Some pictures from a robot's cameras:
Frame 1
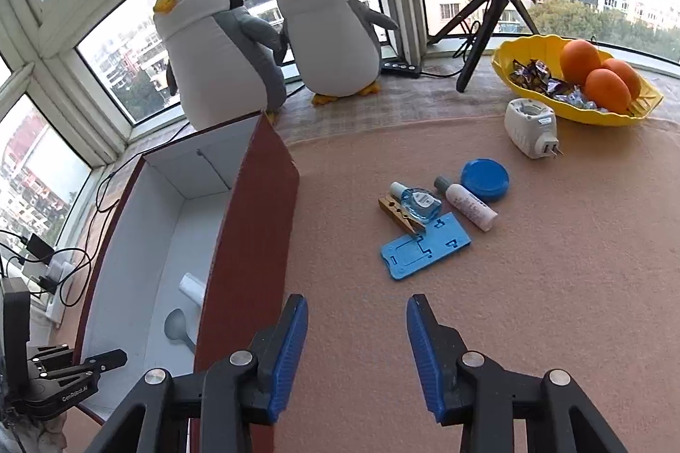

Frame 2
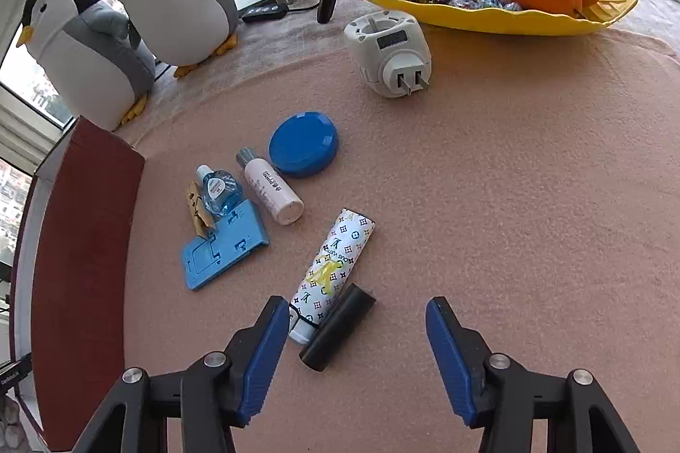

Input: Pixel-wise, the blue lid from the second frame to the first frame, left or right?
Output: right
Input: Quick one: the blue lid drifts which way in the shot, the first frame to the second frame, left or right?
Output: left
